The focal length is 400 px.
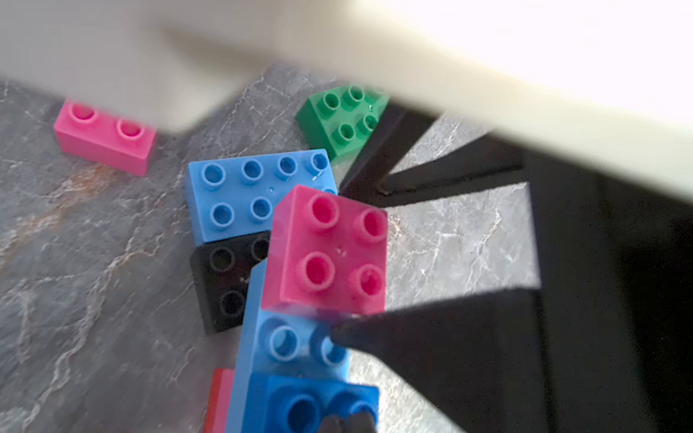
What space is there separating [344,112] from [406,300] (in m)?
0.10

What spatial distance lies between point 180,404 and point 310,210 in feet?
0.34

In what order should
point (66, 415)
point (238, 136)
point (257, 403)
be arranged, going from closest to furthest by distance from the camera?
point (257, 403)
point (66, 415)
point (238, 136)

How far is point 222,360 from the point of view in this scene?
6.51 inches

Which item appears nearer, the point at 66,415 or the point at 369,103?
the point at 66,415

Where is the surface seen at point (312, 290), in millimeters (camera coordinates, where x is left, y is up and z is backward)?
(8, -17, -99)

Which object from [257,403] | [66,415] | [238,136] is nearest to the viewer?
[257,403]

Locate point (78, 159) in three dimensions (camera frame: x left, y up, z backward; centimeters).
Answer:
(10.9, 2.2, -16.0)

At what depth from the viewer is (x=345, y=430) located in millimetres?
88

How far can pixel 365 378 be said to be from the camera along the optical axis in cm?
19.2

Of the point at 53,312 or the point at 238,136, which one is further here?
the point at 238,136

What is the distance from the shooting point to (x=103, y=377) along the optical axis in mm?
146

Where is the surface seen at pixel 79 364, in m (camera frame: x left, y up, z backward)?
(0.097, -0.050, -0.144)

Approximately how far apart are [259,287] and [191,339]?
65 millimetres

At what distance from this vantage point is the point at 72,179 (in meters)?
0.16

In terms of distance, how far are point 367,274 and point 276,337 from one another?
2.9cm

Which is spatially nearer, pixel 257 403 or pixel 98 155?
pixel 257 403

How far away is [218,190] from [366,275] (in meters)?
0.08

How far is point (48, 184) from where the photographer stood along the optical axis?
0.501 ft

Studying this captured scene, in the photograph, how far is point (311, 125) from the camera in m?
0.20

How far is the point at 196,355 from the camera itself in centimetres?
16.2

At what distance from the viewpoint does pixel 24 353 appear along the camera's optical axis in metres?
0.14
